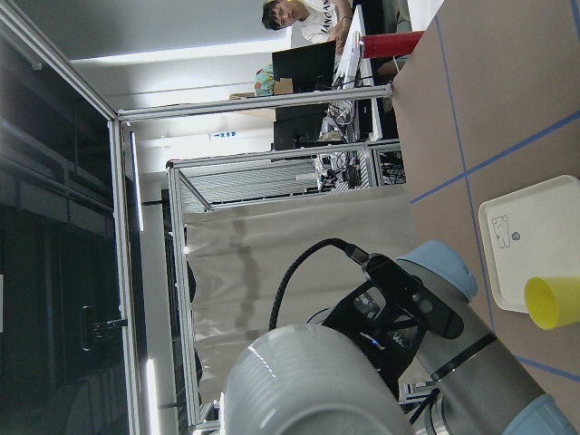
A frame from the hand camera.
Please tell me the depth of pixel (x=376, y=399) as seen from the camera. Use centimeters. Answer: 22.9 centimeters from the camera.
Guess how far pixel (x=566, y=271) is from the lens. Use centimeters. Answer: Estimated at 66.5 centimeters.
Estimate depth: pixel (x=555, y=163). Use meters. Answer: 0.667 meters.
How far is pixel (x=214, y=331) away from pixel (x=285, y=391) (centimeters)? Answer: That's roughly 171.9 centimeters.
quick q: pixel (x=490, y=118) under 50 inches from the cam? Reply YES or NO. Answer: YES
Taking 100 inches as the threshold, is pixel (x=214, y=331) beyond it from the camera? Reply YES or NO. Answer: NO
